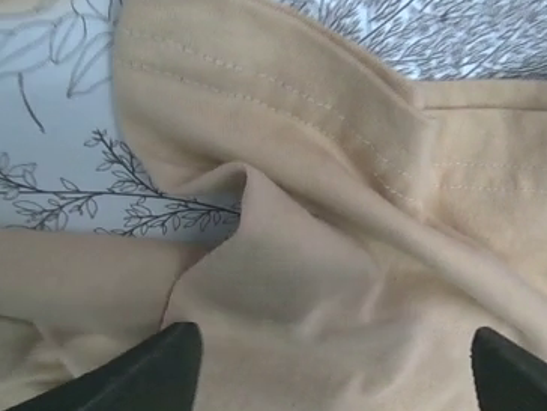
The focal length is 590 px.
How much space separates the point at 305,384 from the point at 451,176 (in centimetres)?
7.5

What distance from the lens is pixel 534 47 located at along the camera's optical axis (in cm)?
16.7

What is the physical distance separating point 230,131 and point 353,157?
0.03 metres

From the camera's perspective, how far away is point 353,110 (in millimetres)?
146

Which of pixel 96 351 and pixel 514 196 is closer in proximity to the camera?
pixel 96 351

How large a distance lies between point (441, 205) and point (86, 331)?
0.10 m

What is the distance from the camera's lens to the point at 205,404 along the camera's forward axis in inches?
6.17

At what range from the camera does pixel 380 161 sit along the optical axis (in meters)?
0.15

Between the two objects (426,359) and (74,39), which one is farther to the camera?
(426,359)

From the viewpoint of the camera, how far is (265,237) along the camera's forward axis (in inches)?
5.57

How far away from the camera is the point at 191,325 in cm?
14.8

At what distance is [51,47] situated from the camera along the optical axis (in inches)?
5.16

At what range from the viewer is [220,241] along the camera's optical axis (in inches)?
6.44

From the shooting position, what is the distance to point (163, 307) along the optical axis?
0.496ft

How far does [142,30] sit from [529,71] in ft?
0.36

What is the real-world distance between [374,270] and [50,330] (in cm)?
8.4

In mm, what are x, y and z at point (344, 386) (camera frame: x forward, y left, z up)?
(166, -21, -52)

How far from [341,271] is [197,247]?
0.04 metres

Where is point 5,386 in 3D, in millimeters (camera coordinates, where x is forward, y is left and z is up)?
(149, 66, -45)

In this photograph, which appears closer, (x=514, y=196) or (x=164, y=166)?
(x=164, y=166)

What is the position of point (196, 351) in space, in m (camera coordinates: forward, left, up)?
(0.148, 0.019, -0.037)
